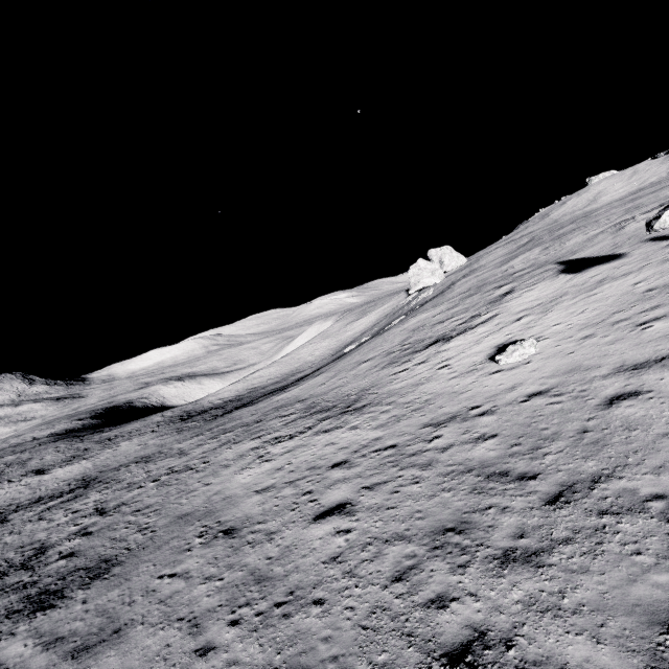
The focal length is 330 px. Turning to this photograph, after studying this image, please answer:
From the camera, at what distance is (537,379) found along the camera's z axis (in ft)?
44.1

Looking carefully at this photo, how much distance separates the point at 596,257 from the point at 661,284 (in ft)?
32.1

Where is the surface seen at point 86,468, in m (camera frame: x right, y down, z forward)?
(-29.94, 16.20, 40.34)

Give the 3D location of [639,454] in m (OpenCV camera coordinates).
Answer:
(7.39, 2.90, 8.12)

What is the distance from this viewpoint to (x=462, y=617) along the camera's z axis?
636 cm

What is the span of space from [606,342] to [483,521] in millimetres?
9971

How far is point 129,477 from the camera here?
27.5 meters

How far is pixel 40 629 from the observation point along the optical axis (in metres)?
11.4

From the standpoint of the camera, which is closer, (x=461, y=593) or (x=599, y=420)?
(x=461, y=593)

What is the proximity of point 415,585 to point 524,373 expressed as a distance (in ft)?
33.6

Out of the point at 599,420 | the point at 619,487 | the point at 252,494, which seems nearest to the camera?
the point at 619,487

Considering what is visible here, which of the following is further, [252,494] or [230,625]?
[252,494]

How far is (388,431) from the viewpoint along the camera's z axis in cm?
1535

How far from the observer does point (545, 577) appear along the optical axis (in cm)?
640

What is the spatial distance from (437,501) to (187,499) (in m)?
14.1

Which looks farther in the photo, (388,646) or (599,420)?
(599,420)

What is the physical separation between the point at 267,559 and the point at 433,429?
300 inches

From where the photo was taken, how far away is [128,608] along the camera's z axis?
10.8 m

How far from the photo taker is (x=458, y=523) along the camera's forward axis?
337 inches

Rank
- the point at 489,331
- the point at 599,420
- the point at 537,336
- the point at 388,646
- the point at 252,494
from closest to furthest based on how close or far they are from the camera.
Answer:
the point at 388,646
the point at 599,420
the point at 252,494
the point at 537,336
the point at 489,331

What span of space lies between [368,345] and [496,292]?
13591mm

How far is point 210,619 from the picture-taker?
352 inches

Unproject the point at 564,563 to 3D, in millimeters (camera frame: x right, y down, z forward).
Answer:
(4468, 4448, 6484)
